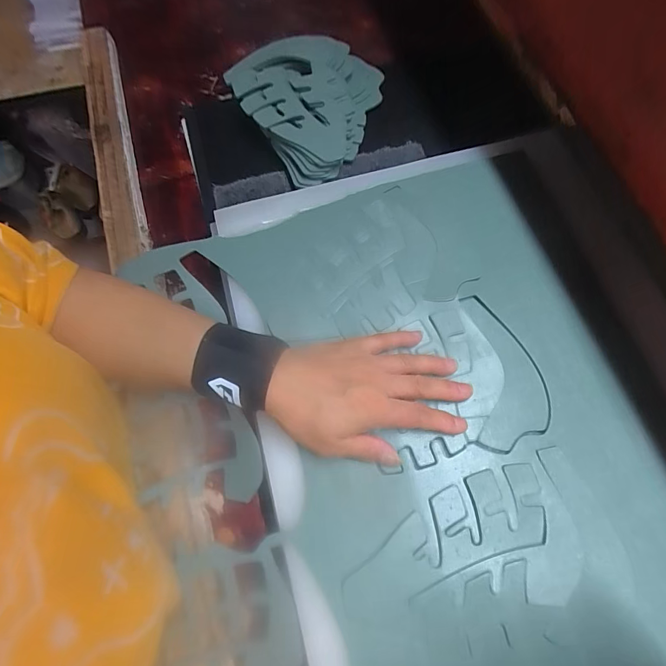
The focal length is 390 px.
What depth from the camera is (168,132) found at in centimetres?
46.3

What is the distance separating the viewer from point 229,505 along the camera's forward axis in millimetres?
334

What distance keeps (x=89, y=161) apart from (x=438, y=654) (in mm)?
1216

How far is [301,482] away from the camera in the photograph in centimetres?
29.5

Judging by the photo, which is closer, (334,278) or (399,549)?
(399,549)

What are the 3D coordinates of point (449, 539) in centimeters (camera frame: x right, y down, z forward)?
(8.1, 14.4, 27.3)

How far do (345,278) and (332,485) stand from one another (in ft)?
0.57

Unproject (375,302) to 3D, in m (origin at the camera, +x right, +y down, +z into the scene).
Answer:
(0.037, -0.026, 0.340)

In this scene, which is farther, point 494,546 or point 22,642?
point 494,546

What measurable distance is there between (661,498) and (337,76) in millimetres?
490

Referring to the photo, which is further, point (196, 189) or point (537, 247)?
point (196, 189)

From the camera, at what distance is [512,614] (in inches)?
10.12

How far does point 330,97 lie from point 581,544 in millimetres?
465

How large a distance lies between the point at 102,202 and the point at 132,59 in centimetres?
26.0

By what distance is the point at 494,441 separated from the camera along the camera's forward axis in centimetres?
29.6

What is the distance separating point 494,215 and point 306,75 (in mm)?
260

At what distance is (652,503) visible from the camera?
28.2cm

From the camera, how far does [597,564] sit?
0.27 metres

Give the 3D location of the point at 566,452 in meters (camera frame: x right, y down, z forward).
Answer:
(0.174, 0.089, 0.292)

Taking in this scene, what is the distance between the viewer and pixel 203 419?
1.063 feet

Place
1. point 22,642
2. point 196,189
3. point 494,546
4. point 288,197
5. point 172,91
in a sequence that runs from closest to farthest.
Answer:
point 22,642
point 494,546
point 288,197
point 196,189
point 172,91

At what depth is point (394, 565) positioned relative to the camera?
272 mm

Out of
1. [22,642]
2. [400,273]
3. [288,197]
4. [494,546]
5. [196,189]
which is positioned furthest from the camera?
[196,189]
